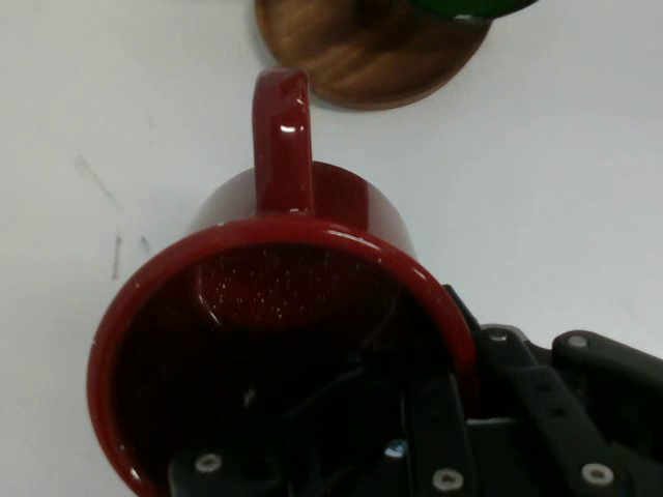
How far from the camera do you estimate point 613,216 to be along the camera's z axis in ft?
1.19

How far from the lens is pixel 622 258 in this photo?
1.185 feet

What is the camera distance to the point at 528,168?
14.50 inches

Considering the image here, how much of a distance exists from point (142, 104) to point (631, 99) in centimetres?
29.0

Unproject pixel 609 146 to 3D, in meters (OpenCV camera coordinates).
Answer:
(0.161, -0.059, 0.368)

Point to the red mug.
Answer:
(280, 343)

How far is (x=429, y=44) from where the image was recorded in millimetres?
360

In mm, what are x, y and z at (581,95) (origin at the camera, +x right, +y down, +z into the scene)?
(147, -90, 372)

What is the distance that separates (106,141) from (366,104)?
157 millimetres

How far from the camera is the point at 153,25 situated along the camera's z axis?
0.39 meters

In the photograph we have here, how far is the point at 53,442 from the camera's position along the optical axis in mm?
359

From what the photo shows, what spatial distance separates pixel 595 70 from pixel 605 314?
14.3cm

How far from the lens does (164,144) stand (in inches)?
14.82

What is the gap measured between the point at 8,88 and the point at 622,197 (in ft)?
1.22

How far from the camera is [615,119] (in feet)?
1.21
